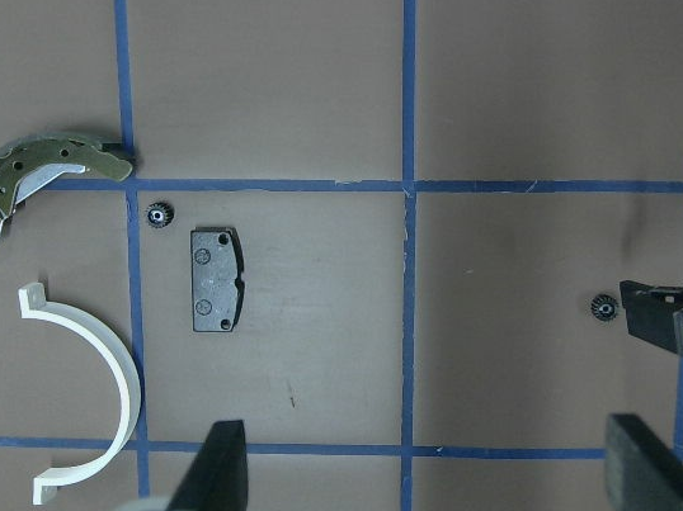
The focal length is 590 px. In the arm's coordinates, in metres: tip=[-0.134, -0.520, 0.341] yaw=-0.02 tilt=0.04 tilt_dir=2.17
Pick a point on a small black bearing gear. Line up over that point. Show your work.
Small black bearing gear: pixel (159, 213)
Going straight down, the gripper lands at: (402, 253)
Error right in the image ~ -0.209 m
Error up in the image ~ 0.039 m
Image right, in the arm's axes = (cos(yaw), sin(yaw)) = (cos(-0.02), sin(-0.02)) = (1.000, -0.020)
Image up, in the arm's axes = (-sin(yaw), cos(yaw)) = (0.020, 1.000)
Move = error right * image right + error up * image up = -0.209 * (1.000, -0.020) + 0.039 * (0.020, 1.000) = (-0.208, 0.043) m
Goal = tip + move = (-0.134, -0.520) + (-0.208, 0.043) = (-0.342, -0.477) m
Length of the move = sqrt((-0.208)**2 + 0.043**2) = 0.212 m
Already lined up (within 0.02 m)? 0.212 >= 0.02, so no
